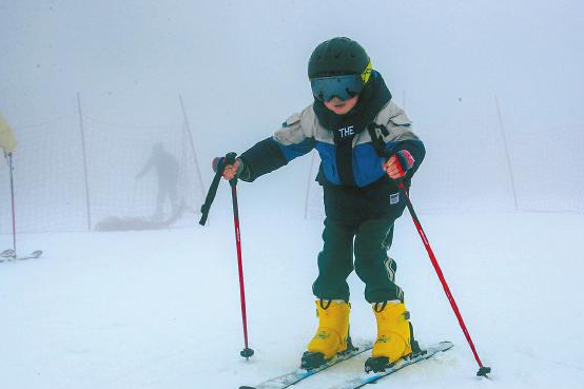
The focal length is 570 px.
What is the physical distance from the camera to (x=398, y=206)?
336 centimetres

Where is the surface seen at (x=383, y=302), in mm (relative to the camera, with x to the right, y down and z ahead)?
(518, 609, 3197)

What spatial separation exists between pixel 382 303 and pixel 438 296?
6.83 feet

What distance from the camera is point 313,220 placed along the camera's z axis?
1347cm

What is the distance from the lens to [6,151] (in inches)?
294

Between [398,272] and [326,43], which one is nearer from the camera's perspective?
[326,43]

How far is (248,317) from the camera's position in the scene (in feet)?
14.7

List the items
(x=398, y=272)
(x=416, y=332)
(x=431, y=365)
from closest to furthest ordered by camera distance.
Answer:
(x=431, y=365), (x=416, y=332), (x=398, y=272)

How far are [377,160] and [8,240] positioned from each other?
9284 mm

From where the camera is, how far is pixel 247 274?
6.46 meters

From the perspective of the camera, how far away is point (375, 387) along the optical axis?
9.04 feet

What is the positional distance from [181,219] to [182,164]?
1.67 meters

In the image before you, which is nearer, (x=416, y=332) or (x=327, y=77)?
(x=327, y=77)

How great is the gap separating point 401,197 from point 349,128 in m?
0.52

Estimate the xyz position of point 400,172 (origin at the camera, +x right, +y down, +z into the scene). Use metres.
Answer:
(0.56, -0.12, 2.96)

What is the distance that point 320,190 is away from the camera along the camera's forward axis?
1596 cm

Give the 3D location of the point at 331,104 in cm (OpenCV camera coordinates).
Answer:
(22, -49, 318)

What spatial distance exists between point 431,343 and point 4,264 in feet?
18.0

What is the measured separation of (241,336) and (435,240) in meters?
5.59

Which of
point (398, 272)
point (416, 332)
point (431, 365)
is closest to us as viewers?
point (431, 365)

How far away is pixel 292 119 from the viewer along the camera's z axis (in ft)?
11.3

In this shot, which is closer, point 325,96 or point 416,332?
point 325,96

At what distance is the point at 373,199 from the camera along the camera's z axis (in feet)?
10.8
